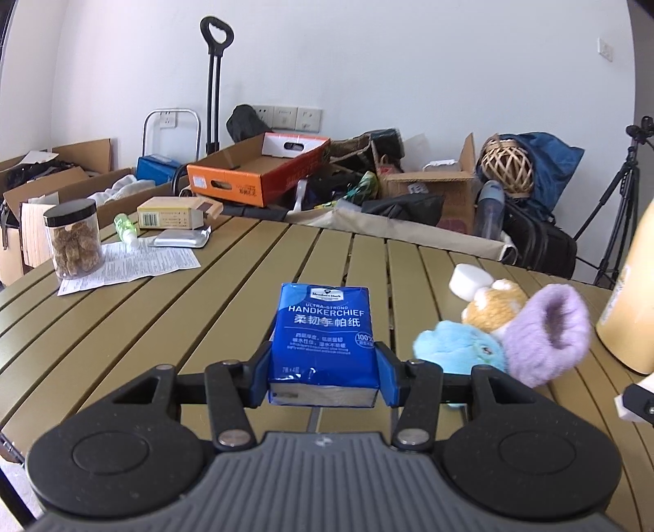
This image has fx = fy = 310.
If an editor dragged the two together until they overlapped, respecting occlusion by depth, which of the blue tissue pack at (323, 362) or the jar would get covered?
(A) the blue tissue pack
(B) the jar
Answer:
B
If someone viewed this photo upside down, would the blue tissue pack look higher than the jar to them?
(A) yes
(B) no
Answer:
A
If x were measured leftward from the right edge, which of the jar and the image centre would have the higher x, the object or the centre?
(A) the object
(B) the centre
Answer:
A
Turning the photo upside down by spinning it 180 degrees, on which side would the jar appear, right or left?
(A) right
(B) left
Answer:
A
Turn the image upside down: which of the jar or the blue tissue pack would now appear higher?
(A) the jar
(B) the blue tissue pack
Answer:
B
